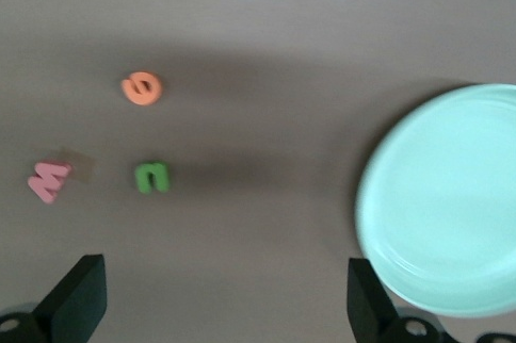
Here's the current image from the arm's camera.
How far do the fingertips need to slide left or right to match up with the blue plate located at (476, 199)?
0.196 m right.

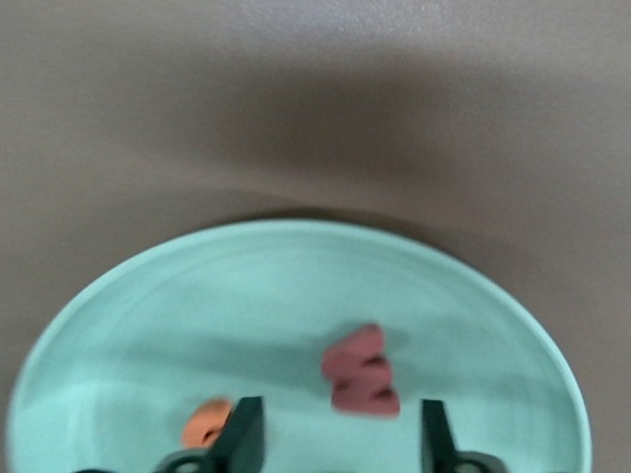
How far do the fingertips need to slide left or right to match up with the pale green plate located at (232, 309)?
0.040 m left.

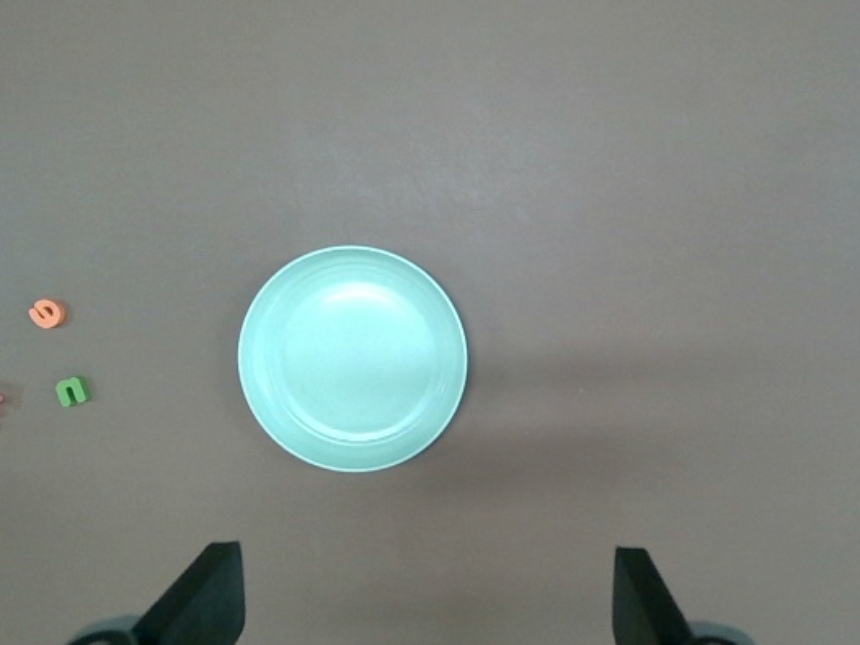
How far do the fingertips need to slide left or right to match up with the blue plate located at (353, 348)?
0.095 m left.

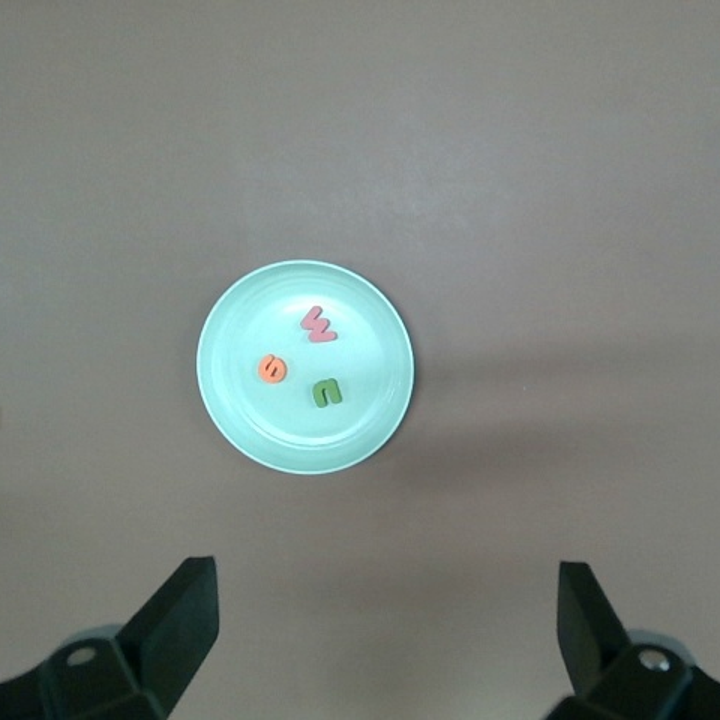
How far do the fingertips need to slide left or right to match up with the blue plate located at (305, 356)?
0.105 m left.

